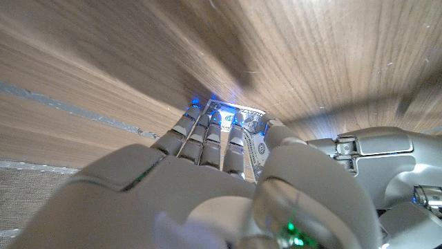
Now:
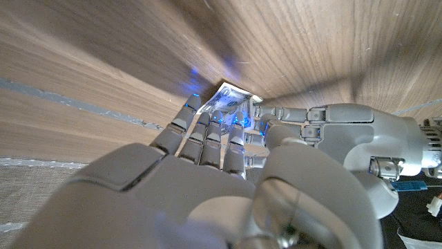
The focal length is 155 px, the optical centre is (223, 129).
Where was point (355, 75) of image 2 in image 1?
[372, 91]
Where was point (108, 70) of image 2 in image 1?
[100, 73]
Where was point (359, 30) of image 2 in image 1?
[382, 41]
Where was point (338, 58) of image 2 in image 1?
[355, 72]
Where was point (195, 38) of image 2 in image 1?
[197, 42]
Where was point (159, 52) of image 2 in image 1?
[157, 56]
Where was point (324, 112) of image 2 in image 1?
moved
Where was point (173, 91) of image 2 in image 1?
[172, 99]
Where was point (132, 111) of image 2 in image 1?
[128, 118]
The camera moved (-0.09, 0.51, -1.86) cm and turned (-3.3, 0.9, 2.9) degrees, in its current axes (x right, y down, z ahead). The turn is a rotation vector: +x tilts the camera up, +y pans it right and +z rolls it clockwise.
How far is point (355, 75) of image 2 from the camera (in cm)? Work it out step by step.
In image 1: (372, 91)
Lens distortion: small
With the camera's turn undone = (372, 91) rotated by (3.3, -0.9, -2.9) degrees = (368, 75)
Parallax in x = 368 - 355 = 13 px
Pixels from centre = 368 - 223 = 145 px
Depth = (focal length · move right - pixels from centre · move ahead) / parallax = (155 · (-0.09) - 145 · (-1.86)) / 13 = (-13.95 - (-269.7)) / 13 = 255.75 / 13 = 19.7 cm
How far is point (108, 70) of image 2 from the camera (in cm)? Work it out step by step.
In image 1: (100, 73)
Lens distortion: small, but non-square pixels can throw off triangulation
Estimated depth ≈ 14.9 cm
